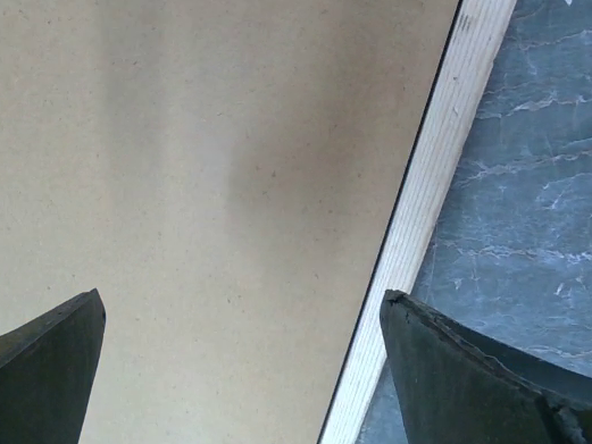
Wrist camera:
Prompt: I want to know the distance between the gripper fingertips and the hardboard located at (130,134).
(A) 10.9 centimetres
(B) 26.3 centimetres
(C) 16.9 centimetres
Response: (A) 10.9 centimetres

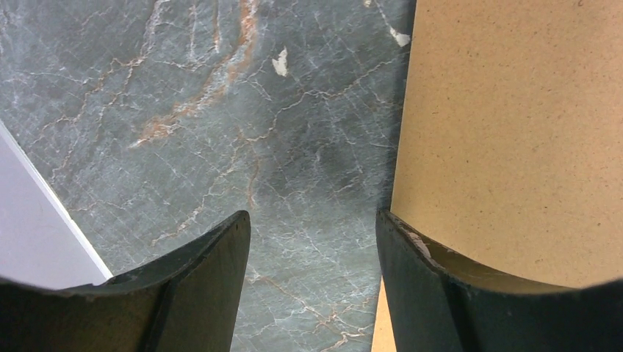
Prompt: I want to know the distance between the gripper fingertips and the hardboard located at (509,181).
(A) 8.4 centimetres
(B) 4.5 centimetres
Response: (A) 8.4 centimetres

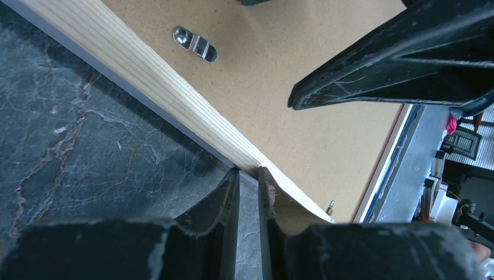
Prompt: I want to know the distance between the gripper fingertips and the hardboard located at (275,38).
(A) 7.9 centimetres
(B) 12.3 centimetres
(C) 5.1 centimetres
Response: (A) 7.9 centimetres

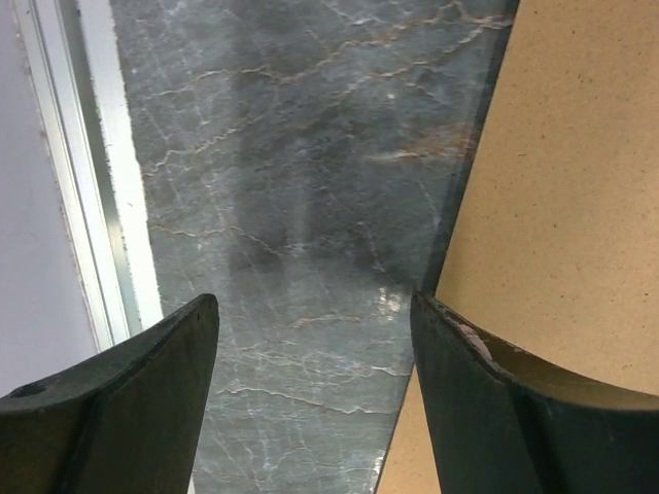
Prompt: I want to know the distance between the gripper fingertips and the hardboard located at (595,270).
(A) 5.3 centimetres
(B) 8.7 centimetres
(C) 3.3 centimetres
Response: (B) 8.7 centimetres

